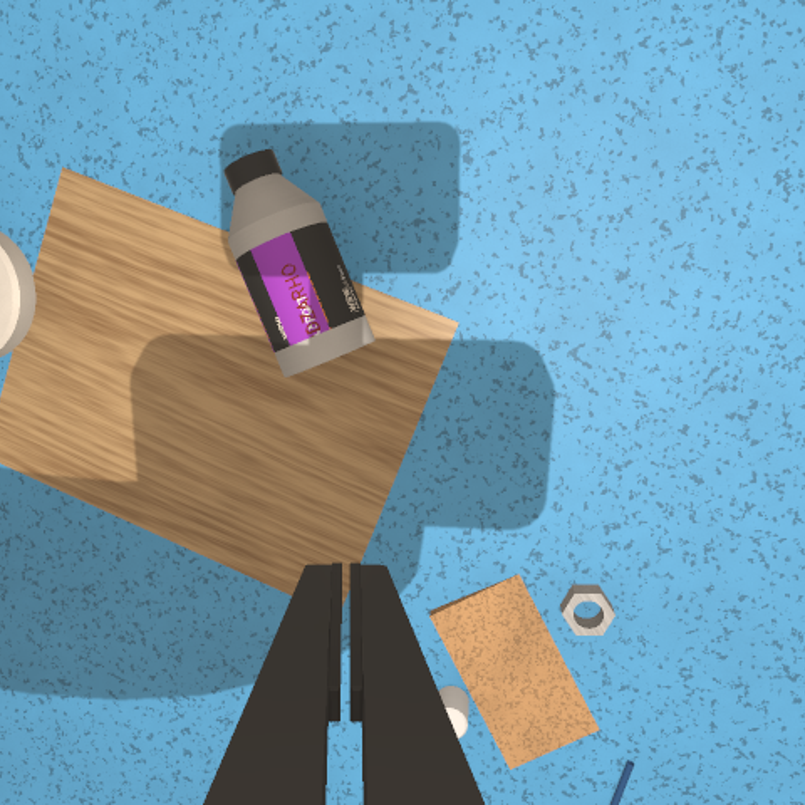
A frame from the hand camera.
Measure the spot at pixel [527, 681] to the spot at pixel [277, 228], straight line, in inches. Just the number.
12.1
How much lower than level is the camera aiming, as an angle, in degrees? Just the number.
78
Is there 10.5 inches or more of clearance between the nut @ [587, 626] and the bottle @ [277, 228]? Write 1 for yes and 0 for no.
0
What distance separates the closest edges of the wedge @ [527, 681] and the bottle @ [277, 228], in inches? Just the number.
6.5
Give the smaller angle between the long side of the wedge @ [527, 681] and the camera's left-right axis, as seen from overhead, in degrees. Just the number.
63
